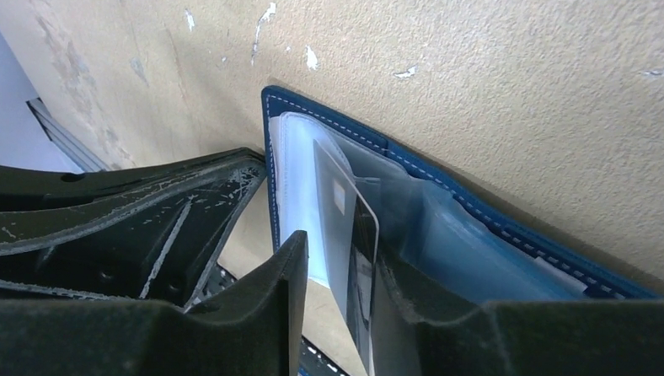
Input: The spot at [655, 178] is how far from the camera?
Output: 3.0 inches.
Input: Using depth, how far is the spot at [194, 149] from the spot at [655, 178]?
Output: 8.8 inches.
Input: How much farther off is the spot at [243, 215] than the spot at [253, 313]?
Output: 6.7 inches.
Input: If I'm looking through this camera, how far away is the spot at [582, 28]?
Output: 2.8 inches.
